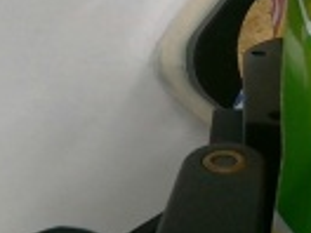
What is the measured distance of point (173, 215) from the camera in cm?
6.8

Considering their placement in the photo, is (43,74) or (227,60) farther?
(43,74)

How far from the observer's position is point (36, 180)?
0.254 metres

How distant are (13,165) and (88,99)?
1.75 inches

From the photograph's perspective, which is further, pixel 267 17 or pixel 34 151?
pixel 34 151

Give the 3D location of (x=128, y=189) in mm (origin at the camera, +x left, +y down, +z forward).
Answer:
(12, 36, 263)

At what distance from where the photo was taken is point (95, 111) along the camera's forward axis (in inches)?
10.07

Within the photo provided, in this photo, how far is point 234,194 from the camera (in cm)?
7.1

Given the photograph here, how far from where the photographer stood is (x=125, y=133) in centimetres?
26.0

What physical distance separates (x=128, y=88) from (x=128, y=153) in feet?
0.107

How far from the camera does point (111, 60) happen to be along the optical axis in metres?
0.254

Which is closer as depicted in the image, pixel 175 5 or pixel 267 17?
pixel 267 17

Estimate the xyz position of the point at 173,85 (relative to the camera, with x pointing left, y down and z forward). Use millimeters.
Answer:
(-10, -15, 254)

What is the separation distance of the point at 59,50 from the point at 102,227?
0.289 ft

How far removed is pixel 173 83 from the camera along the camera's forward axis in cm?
25.2

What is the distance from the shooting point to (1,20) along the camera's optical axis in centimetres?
24.3

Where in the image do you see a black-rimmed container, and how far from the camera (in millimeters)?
[220,43], 180 millimeters

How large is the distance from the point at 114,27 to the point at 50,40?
0.098 ft
